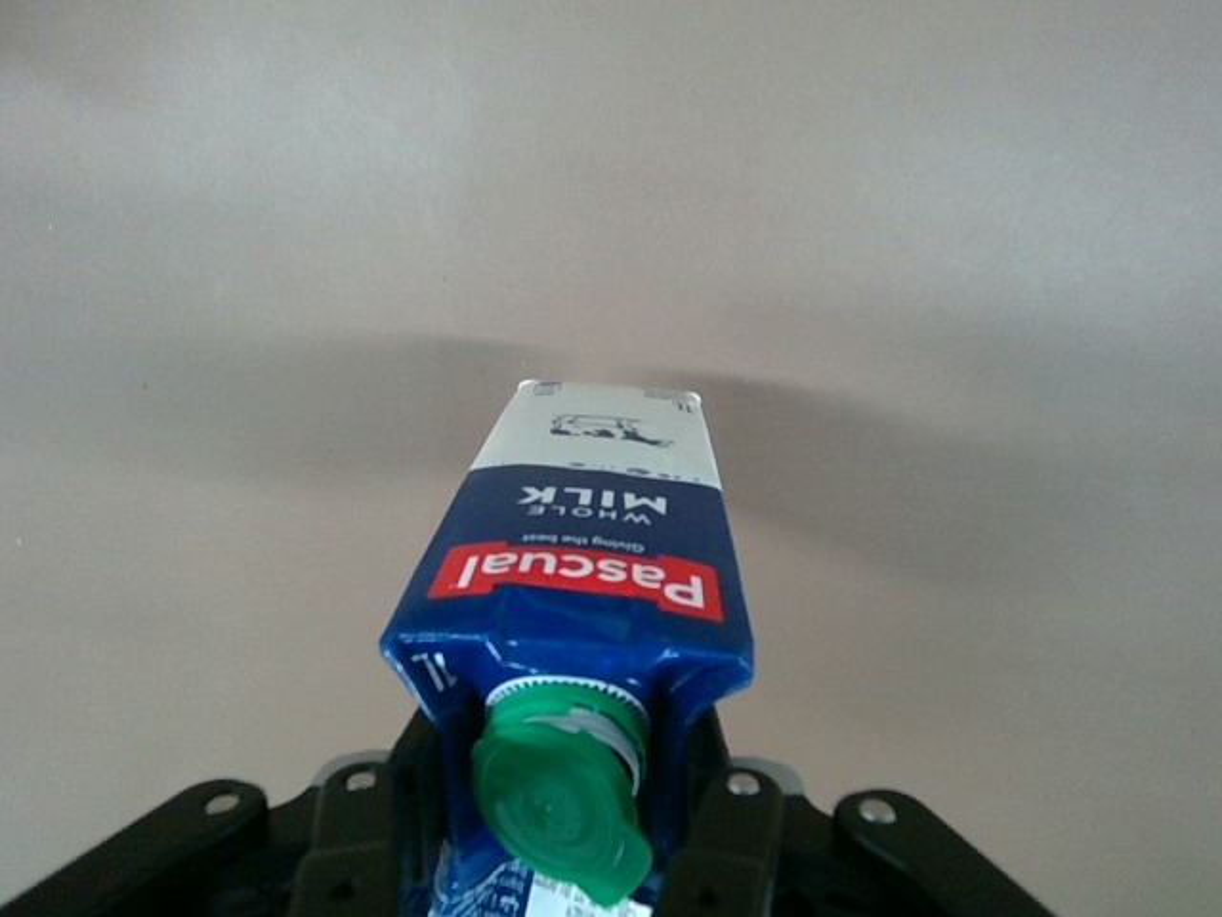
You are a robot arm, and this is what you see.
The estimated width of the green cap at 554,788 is 2.6 cm.
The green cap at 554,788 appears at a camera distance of 11.6 cm.
